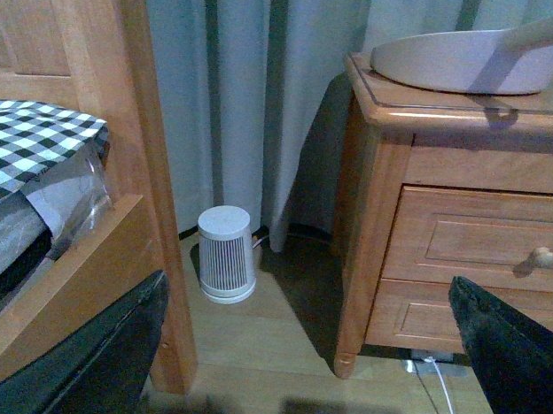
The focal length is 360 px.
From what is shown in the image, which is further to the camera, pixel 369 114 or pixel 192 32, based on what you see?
pixel 192 32

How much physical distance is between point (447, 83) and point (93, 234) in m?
0.430

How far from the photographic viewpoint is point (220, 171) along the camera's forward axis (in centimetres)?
88.9

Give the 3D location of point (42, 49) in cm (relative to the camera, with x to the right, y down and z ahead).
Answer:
(-22.2, -14.9, 33.5)

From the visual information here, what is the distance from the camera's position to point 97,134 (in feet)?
1.044

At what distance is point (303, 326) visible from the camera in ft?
2.528

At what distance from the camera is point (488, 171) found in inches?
15.90

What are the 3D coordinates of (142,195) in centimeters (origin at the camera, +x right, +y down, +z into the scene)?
(-15.4, -1.4, 40.5)

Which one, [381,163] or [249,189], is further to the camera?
[249,189]

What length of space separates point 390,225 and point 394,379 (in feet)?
1.254

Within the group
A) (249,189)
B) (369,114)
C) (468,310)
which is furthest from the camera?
(249,189)

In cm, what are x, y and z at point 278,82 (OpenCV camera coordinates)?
(0.5, -26.8, 76.3)

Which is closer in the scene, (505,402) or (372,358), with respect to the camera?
(505,402)

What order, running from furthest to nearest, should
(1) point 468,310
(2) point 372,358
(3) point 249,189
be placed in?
(3) point 249,189 > (2) point 372,358 > (1) point 468,310

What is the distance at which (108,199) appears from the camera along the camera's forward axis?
36.2cm

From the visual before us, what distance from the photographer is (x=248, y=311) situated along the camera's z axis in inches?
31.91

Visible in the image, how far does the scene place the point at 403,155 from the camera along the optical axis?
1.315ft

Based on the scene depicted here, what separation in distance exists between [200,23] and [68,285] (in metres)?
0.626

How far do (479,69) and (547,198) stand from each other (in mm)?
171

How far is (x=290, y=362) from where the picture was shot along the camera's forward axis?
27.24 inches

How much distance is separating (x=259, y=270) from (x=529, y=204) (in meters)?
0.661

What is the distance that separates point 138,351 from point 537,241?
1.639ft

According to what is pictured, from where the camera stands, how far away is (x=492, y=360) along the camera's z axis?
83 millimetres
